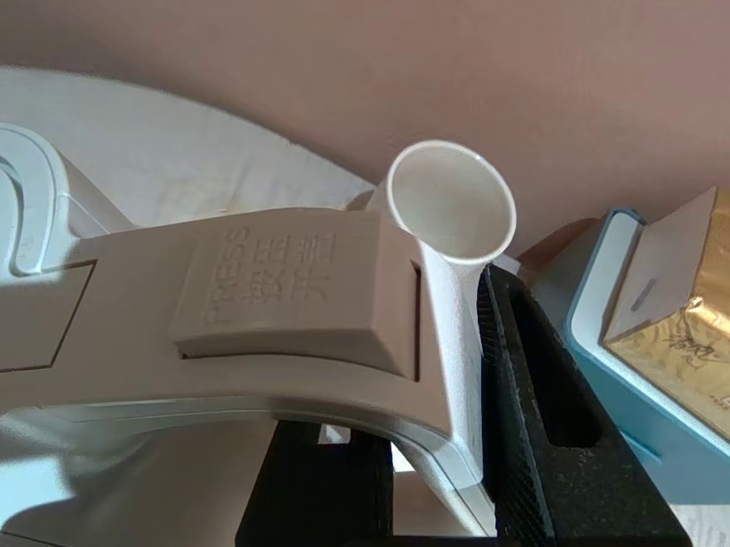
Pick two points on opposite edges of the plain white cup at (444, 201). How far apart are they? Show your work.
True span ≈ 7.2 cm
Opposite edges: (397, 156), (500, 254)
Apparent span = √((500 - 397)² + (254 - 156)²) = 142 px
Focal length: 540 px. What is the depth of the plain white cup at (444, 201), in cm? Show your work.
Distance from the camera = focal length × true span / apparent span = 540 × 7.2 / 142 = 27.4 cm
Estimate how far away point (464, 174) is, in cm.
29.3
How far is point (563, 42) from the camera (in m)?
0.262
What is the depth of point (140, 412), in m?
0.064
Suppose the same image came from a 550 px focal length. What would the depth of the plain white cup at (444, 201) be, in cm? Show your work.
Distance from the camera = focal length × true span / apparent span = 550 × 7.2 / 142 = 27.9 cm
